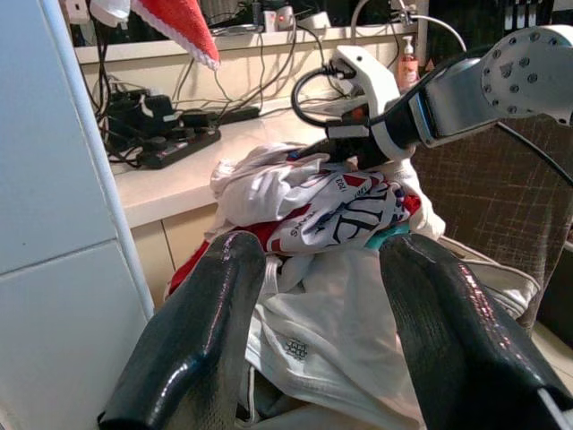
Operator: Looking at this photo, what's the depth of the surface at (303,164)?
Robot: Around 37.5 cm.
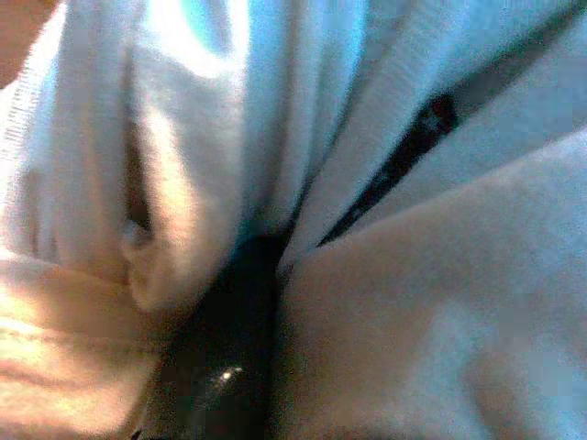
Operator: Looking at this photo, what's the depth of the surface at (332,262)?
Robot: Around 6.6 cm.
